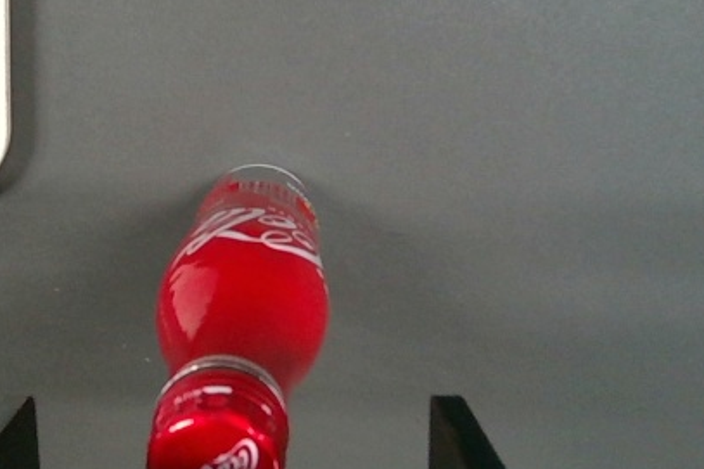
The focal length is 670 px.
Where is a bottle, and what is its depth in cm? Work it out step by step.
Pixel: (243, 308)
Opposite edges: (160, 342), (317, 353)
Size in the image = sqrt((317 - 160)**2 + (353 - 342)**2) = 157 px
Actual size ~ 4.3 cm
Distance from the camera = focal length * actual size / size in the image = 670 * 4.3 / 157 = 18.4 cm
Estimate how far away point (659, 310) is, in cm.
31.4
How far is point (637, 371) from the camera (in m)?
0.320
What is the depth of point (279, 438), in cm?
13.1
